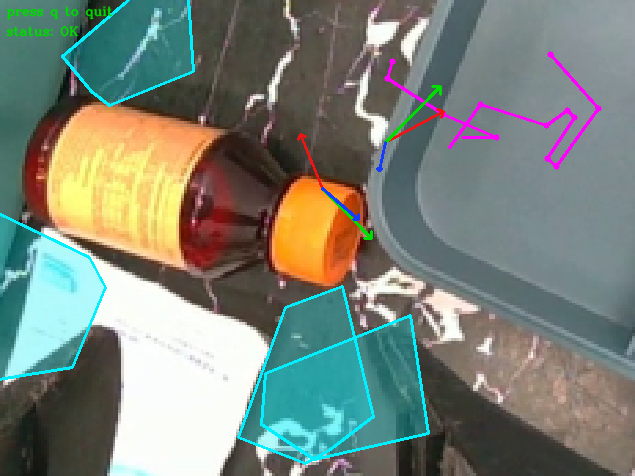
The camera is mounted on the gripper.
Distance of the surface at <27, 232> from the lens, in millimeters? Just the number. 318
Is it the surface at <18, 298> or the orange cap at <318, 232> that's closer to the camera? orange cap at <318, 232>
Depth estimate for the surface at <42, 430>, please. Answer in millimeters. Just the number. 95
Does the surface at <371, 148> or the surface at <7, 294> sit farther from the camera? surface at <7, 294>
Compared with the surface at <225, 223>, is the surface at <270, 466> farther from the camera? Yes
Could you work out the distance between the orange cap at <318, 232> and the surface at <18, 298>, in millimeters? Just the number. 147
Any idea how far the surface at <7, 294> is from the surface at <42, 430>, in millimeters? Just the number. 247
